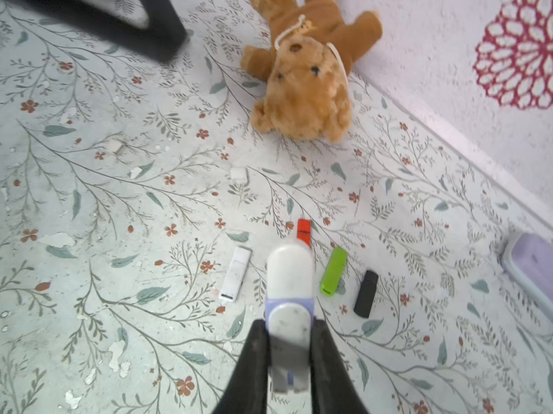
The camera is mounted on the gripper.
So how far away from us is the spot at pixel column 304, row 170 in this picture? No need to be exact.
I'd estimate 35 cm.
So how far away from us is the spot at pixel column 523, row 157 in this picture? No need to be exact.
I'd estimate 40 cm.
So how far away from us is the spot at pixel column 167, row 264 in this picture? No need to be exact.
I'd estimate 26 cm.
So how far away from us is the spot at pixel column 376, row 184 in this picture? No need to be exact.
I'd estimate 36 cm.
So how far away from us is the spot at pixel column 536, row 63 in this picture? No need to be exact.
I'd estimate 32 cm.
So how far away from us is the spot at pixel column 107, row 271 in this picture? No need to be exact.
I'd estimate 25 cm.
